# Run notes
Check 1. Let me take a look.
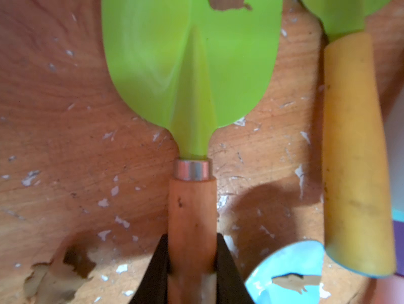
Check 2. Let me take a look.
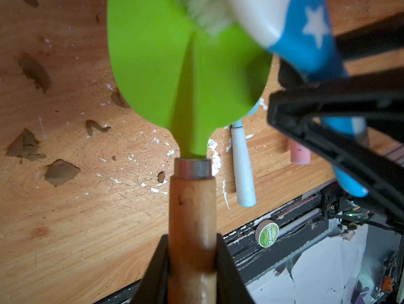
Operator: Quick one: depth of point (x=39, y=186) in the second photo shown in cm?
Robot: 15.9cm
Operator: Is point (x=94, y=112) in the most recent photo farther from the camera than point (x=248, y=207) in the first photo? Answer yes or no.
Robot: Yes
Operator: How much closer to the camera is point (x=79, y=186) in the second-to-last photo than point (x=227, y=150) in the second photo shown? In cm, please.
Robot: 16.8cm
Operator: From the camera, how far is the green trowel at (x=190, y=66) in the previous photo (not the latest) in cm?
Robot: 7.1cm
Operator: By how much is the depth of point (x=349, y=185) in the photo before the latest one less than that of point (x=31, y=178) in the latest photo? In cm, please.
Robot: 7.0cm
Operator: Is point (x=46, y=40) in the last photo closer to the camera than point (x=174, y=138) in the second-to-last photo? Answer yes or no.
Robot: No
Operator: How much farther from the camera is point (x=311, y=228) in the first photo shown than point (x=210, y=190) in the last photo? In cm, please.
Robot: 5.0cm
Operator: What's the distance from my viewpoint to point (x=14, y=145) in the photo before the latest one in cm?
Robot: 6.5cm
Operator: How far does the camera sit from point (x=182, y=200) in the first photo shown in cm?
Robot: 7.1cm
